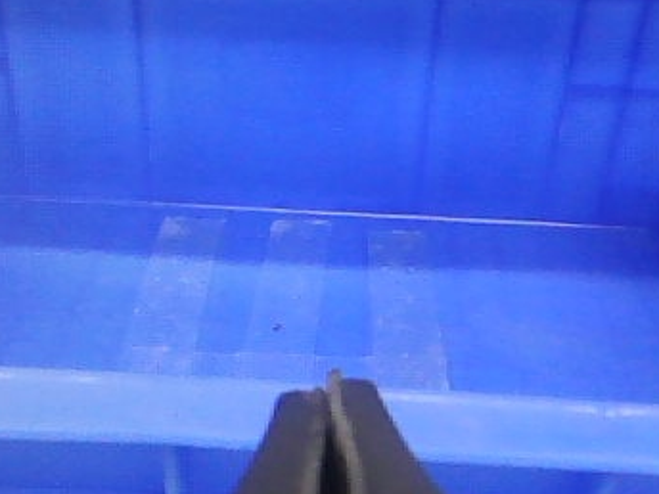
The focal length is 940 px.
Who is nearer to the camera, pixel (115, 341) or pixel (441, 240)? Tell me briefly.
=> Of pixel (115, 341) and pixel (441, 240), the lower depth value goes to pixel (115, 341).
how far is pixel (336, 320) from pixel (115, 341) in real life
Tell me briefly.
=> The Euclidean distance from pixel (115, 341) to pixel (336, 320) measures 9.6 cm.
How far away does pixel (234, 127) sit from the point where this was shot? Tell me briefly.
=> Along the camera's viewing axis, pixel (234, 127) is 45.7 cm out.
